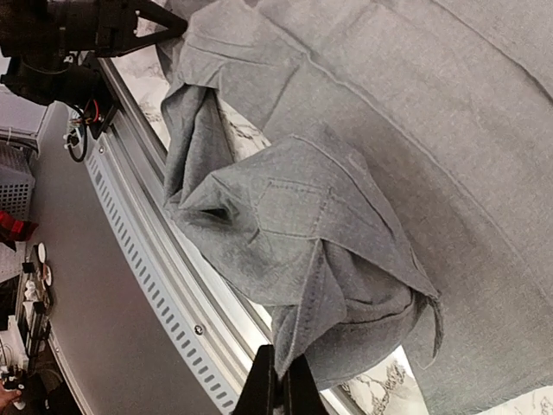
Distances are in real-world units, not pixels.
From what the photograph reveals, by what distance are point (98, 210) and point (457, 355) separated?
0.435 m

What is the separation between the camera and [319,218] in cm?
13.4

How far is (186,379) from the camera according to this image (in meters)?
0.279

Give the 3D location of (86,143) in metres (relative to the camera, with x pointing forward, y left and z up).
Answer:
(0.377, 0.269, 0.092)

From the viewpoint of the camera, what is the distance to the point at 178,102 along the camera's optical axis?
26.1 cm

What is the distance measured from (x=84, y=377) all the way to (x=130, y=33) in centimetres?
55.4

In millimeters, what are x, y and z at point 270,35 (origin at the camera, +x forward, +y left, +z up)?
(222, 0, 142)

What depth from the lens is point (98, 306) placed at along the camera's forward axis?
368 millimetres

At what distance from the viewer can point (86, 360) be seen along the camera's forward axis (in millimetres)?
400

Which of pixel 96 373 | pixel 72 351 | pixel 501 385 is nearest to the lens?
pixel 501 385

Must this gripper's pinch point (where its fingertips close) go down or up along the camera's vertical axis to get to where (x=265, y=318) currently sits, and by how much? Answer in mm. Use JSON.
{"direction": "down", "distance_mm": 41}

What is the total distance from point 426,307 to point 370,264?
7.9 cm

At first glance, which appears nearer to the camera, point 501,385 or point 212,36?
point 501,385

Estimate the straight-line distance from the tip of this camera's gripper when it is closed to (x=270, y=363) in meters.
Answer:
0.013

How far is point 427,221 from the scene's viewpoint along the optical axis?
0.578 feet

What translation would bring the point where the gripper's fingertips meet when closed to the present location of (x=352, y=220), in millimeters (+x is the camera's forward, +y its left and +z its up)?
(42, -37, 45)

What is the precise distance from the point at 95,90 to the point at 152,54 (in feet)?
0.408

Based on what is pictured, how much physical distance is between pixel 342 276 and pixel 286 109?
15.0 cm

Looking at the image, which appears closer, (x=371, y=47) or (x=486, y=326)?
(x=486, y=326)

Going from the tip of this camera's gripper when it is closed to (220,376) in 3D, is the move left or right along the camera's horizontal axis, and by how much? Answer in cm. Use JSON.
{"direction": "left", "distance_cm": 4.9}

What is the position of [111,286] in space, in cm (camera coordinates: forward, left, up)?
(34.9, 20.9, -10.8)

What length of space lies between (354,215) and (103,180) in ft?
1.160

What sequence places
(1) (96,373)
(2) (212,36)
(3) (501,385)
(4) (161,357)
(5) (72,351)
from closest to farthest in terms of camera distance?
1. (3) (501,385)
2. (2) (212,36)
3. (4) (161,357)
4. (1) (96,373)
5. (5) (72,351)

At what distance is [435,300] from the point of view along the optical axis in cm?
16.9

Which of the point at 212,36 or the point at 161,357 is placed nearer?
the point at 212,36

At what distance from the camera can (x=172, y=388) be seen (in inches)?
11.42

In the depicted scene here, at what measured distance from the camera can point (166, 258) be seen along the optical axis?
0.292 meters
